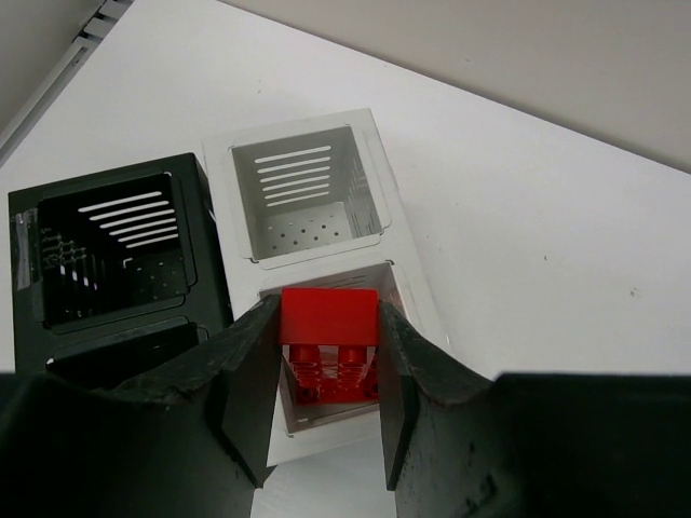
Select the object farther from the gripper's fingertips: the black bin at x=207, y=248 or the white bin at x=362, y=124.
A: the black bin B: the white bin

B

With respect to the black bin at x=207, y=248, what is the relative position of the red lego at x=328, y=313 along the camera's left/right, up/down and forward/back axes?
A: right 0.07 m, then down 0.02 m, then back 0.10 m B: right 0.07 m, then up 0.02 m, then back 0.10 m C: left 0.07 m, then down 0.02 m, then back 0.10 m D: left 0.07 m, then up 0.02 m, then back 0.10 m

A

